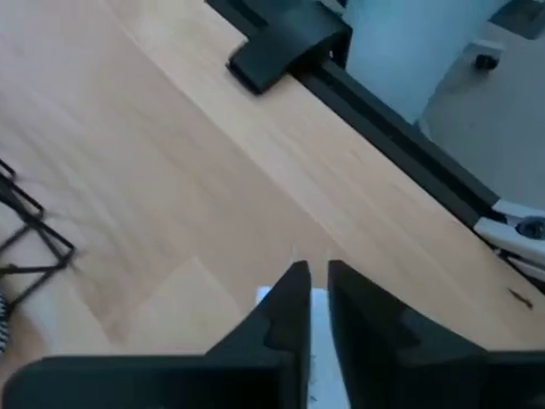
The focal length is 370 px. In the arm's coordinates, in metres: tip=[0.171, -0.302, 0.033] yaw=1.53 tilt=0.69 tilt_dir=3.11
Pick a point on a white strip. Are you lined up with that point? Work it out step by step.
White strip: at (320, 334)
Where the gripper would land if it went straight down: (307, 289)
Gap right in the image ≈ 0.004 m
Gap up in the image ≈ -0.017 m
Image right, in the arm's axes = (cos(yaw), sin(yaw)) = (cos(1.53), sin(1.53)) = (0.041, 0.999)
Image up, in the arm's axes = (-sin(yaw), cos(yaw)) = (-0.999, 0.041)
Move = gap right * image right + gap up * image up = 0.004 * (0.041, 0.999) + (-0.017) * (-0.999, 0.041) = (0.017, 0.003) m
Goal = tip + move = (0.171, -0.302) + (0.017, 0.003) = (0.188, -0.299) m
Length of the move = sqrt(0.017^2 + 0.003^2) = 0.017 m
Lined up (within 0.02 m)? 0.017 < 0.02, so yes
